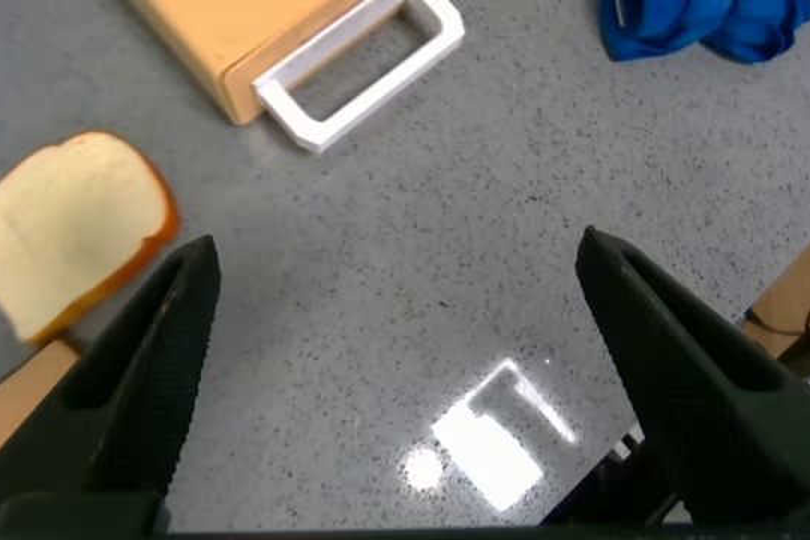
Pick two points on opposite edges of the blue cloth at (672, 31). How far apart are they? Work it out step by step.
Real size ≈ 14.3 cm
Endpoints: (602, 31), (795, 31)
Apparent size = 795 - 602 = 193 px
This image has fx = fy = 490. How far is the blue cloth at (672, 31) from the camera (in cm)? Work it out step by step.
Depth = focal length · real size / apparent size = 490 · 14.3 / 193 = 36.3 cm
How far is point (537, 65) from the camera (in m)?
0.38
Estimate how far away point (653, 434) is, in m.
0.09
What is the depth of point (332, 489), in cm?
32.6
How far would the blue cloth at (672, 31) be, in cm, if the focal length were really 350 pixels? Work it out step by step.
Depth = focal length · real size / apparent size = 350 · 14.3 / 193 = 25.9 cm
